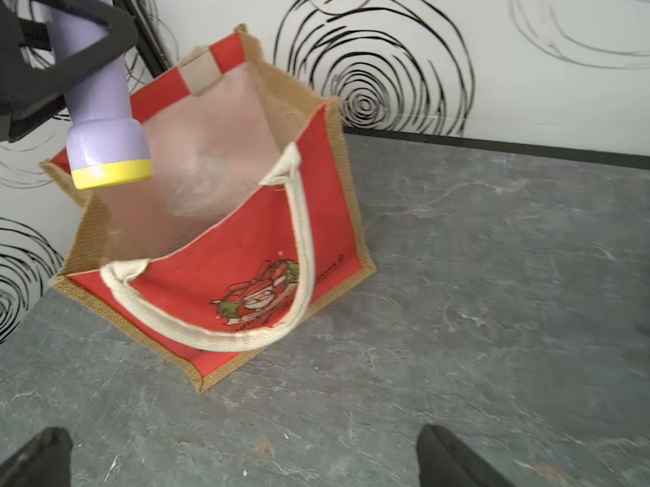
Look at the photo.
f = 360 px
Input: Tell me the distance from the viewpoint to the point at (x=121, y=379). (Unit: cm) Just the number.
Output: 43.0
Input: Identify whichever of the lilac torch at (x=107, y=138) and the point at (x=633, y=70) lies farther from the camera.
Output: point at (x=633, y=70)
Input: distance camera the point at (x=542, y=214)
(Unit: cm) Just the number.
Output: 45.9
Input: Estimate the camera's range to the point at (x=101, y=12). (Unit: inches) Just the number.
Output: 6.4
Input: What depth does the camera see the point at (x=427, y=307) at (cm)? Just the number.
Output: 42.1
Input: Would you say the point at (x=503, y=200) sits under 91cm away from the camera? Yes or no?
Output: yes
